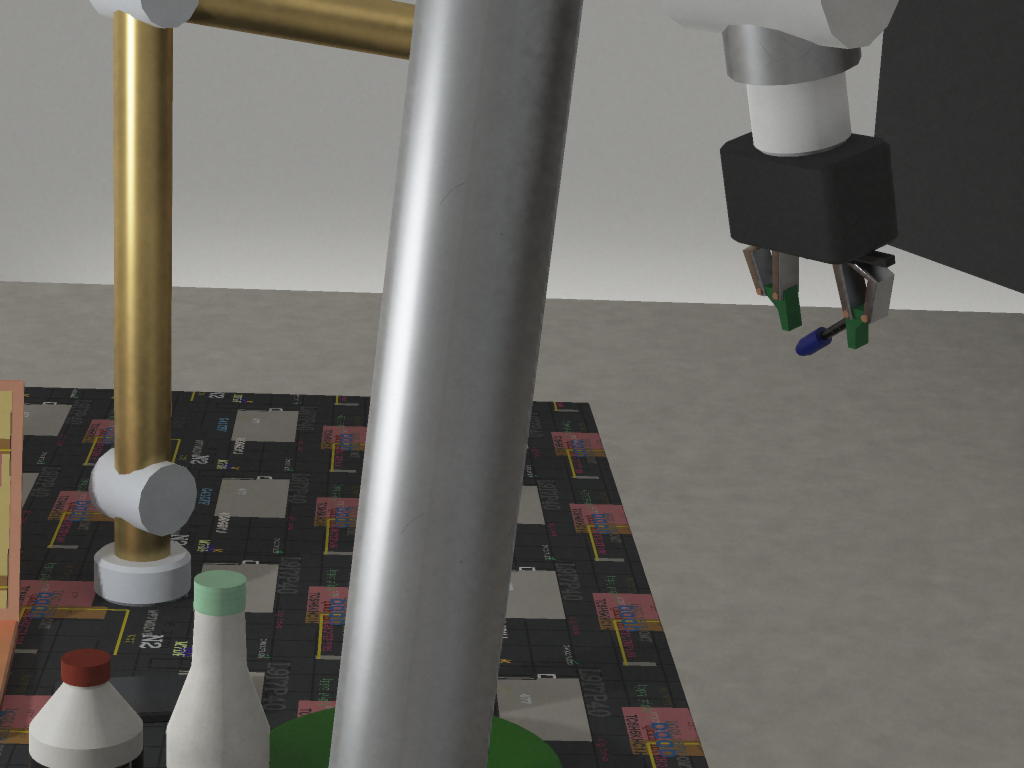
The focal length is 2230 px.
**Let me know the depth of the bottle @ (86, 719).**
~1.36 metres.

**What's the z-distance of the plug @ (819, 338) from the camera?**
~1.40 metres.

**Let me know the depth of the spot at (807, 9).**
~1.25 metres.

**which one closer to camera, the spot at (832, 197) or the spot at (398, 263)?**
The spot at (398, 263).

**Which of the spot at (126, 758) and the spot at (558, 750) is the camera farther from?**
The spot at (558, 750).

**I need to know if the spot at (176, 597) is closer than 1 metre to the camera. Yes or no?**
No.

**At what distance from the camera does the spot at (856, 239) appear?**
~1.32 metres.

